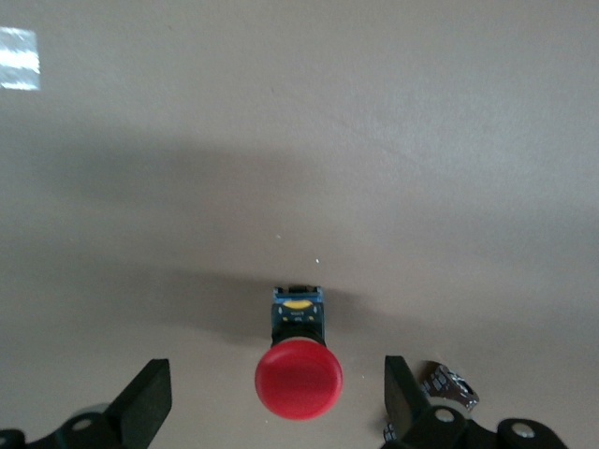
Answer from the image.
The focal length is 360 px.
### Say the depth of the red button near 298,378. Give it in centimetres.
The depth is 15.3 centimetres.

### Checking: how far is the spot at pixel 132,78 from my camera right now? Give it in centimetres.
Maybe 19.6 centimetres.

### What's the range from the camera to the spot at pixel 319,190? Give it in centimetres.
That's 21.2 centimetres.

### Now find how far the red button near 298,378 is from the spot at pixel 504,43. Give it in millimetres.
Close to 205 millimetres.

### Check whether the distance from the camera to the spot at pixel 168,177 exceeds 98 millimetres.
yes

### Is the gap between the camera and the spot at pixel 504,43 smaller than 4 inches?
no

